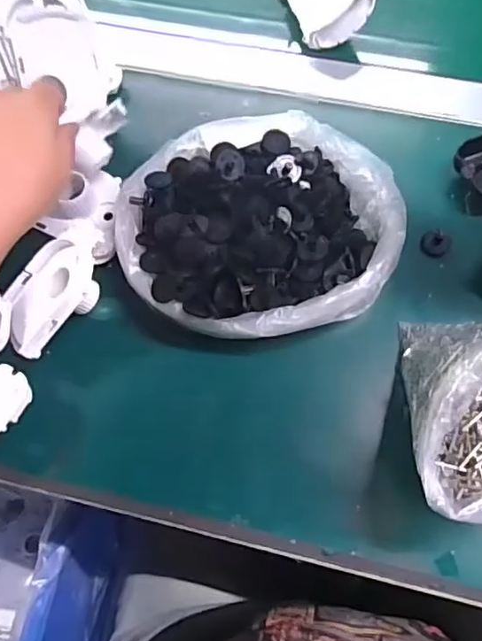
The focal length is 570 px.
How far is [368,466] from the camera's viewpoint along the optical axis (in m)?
0.369

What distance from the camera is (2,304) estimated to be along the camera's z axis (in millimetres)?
407

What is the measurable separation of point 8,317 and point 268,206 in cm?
19.8

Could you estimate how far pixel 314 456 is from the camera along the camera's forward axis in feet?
1.238

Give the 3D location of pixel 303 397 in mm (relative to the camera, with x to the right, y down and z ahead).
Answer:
(44, 54, 391)

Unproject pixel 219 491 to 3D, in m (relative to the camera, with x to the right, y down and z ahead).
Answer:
(-0.014, 0.115, 0.375)

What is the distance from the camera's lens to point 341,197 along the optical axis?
41.4 cm

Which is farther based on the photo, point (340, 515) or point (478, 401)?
point (340, 515)

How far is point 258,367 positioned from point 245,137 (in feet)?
0.542

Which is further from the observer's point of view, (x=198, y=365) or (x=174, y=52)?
(x=174, y=52)

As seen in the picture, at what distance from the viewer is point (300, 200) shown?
406 mm

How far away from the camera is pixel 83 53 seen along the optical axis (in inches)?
18.36

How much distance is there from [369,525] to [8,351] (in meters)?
0.274

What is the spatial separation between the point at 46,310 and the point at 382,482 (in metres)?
0.255

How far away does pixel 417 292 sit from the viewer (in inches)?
16.20

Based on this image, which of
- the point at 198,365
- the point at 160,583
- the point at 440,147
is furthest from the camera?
the point at 160,583

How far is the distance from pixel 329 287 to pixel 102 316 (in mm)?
168

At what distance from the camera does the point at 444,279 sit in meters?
0.416

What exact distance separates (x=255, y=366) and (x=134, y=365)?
0.292 feet

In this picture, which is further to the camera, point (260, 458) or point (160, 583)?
point (160, 583)

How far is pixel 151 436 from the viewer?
39.8 cm

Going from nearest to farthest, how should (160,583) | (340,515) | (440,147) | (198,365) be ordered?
(340,515) < (198,365) < (440,147) < (160,583)

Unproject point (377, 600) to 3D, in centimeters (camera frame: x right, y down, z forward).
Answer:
(14.2, 29.1, 56.8)
